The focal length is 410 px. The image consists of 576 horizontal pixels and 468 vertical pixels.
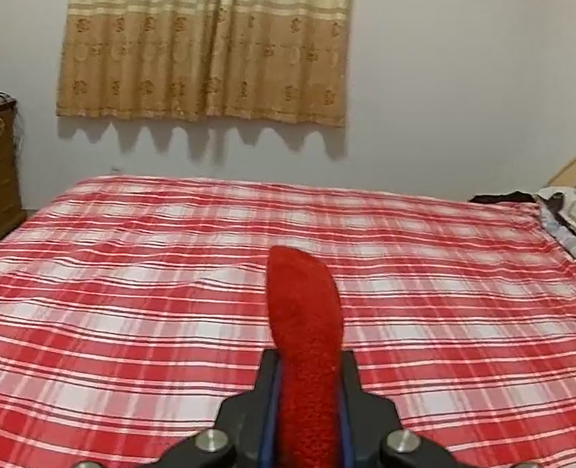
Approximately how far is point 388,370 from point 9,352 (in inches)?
22.35

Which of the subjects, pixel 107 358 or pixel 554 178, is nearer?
pixel 107 358

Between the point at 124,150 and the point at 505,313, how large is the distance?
198.7 centimetres

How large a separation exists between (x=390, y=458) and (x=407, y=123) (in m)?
2.18

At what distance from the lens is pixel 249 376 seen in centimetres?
53.3

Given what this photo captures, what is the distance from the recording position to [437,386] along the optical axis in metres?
0.53

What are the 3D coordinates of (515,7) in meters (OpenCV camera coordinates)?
(1.232, -1.284, 1.772)

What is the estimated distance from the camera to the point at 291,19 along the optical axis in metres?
1.80

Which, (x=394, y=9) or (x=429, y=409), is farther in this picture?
(x=394, y=9)

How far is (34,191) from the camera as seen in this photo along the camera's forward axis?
6.996ft

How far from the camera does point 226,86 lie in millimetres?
1907

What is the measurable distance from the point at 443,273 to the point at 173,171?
165.3cm

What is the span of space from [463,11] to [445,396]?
2.04m

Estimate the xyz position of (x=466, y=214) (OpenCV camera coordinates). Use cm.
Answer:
(58.8, -6.8, 126.6)

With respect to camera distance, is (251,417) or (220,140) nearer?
(251,417)

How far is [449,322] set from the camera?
0.69m

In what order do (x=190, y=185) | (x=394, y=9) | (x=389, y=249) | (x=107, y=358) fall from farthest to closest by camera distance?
(x=394, y=9), (x=190, y=185), (x=389, y=249), (x=107, y=358)

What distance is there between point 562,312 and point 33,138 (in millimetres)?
2541

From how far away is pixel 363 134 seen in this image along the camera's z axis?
208.5 centimetres

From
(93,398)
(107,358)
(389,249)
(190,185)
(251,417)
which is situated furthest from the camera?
(190,185)

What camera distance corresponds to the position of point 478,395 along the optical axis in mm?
516

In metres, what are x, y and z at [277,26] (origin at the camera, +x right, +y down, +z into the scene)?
(-0.061, -1.008, 1.818)

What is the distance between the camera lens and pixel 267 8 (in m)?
1.78
